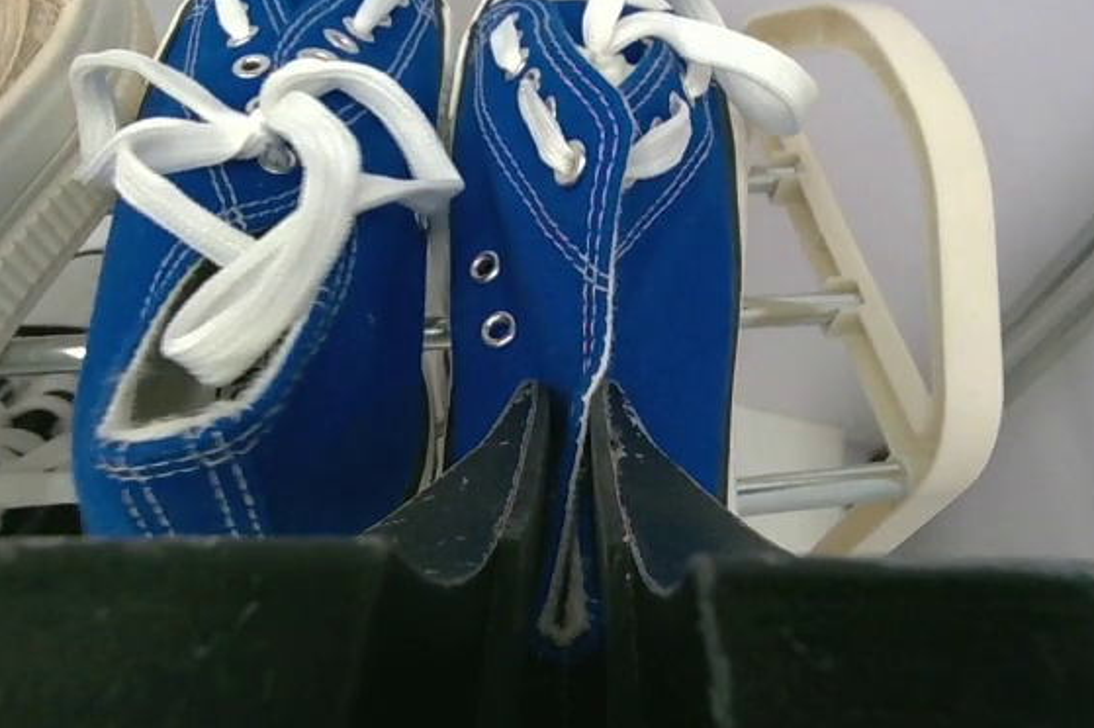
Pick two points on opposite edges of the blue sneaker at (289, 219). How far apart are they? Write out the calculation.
Actual size ≈ 6.4 cm
Opposite edges: (115, 221), (426, 219)
Size in pixels = √((426 - 115)² + (221 - 219)²) = 311 px
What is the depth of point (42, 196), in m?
0.195
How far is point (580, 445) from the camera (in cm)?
11.3
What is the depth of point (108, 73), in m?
0.202
